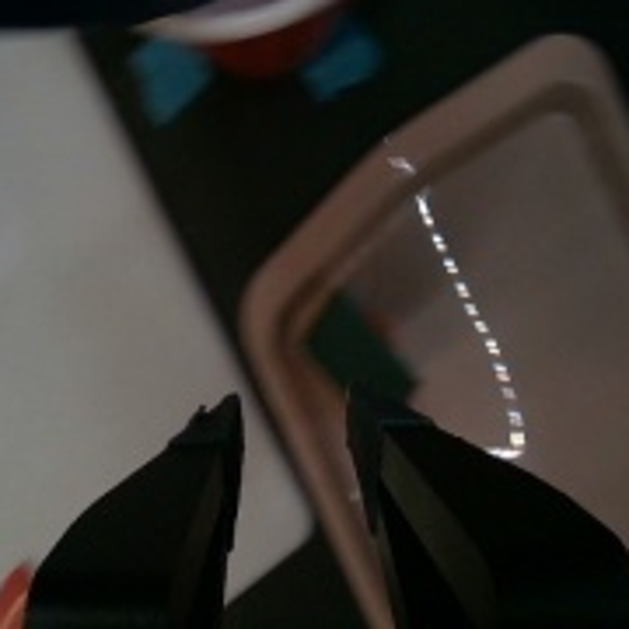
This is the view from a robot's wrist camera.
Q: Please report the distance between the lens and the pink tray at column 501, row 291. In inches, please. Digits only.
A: 9.0
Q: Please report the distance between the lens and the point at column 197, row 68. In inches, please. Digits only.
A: 9.1
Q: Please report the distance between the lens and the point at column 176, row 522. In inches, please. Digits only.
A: 3.3
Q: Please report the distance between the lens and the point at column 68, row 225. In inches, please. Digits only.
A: 9.0
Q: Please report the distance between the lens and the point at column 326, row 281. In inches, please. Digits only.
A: 9.2
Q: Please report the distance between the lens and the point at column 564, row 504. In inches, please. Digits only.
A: 3.4
